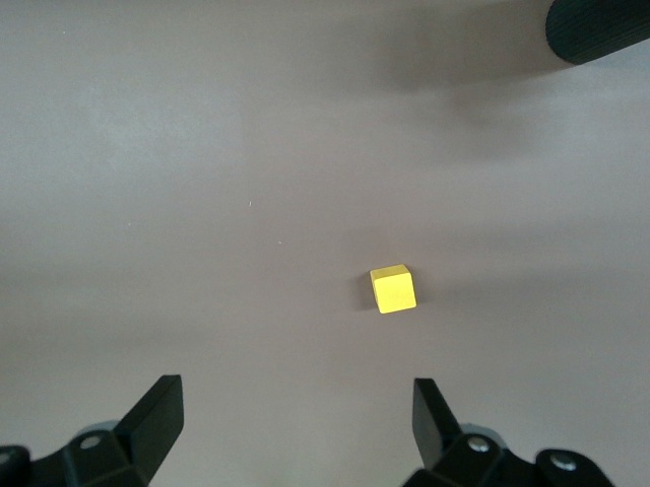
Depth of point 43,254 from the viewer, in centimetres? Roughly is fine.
56
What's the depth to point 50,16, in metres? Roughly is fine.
0.49
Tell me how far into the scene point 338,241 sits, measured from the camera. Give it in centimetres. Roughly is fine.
56
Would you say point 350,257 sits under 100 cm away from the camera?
Yes
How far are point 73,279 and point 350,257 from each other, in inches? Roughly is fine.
16
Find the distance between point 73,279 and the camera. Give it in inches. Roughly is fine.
22
